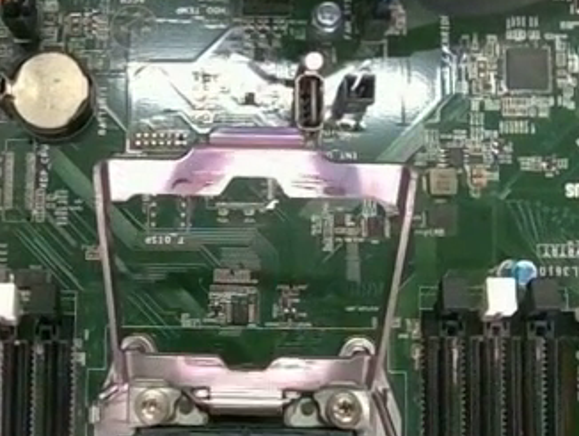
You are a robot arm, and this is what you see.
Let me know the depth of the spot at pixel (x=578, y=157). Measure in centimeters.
19.0
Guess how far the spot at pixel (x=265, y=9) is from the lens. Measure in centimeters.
18.8
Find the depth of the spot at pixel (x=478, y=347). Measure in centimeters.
17.6
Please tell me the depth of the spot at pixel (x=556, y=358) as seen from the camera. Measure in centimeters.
17.6
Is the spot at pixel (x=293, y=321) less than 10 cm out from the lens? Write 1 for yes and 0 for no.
0
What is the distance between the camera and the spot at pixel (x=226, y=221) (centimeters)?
18.0
